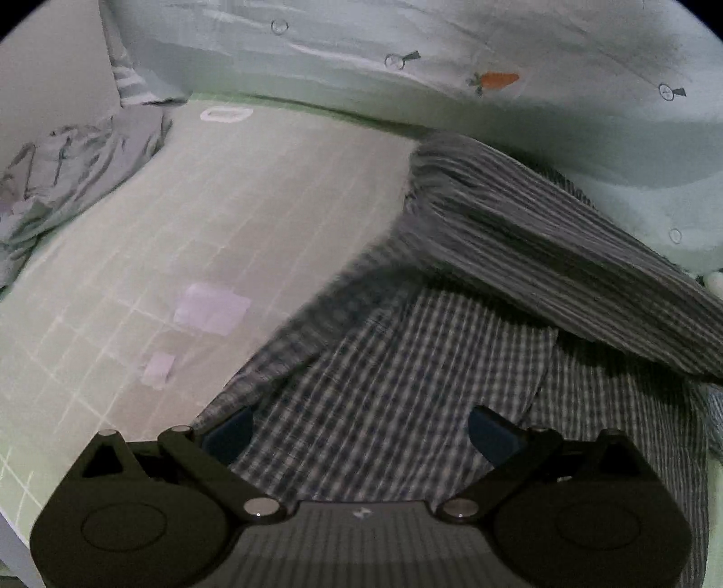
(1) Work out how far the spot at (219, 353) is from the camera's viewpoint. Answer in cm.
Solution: Looks like 23.3 cm.
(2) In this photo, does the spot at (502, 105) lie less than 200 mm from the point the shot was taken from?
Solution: No.
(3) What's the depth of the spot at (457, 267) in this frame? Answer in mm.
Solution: Around 276 mm.
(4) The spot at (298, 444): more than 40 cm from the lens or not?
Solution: No.
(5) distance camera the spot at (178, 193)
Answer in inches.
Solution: Estimated at 13.0 in.
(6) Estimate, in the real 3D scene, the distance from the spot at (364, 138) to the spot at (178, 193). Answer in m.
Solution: Close to 0.274 m.
